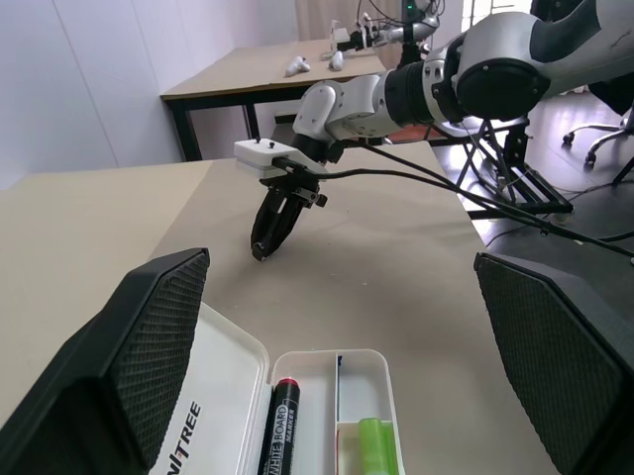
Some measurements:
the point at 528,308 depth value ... 8 cm.
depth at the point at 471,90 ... 31 cm.
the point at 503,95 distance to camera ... 31 cm.
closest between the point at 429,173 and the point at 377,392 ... The point at 377,392.
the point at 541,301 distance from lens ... 7 cm.
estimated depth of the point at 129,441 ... 6 cm.
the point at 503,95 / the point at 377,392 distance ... 25 cm.
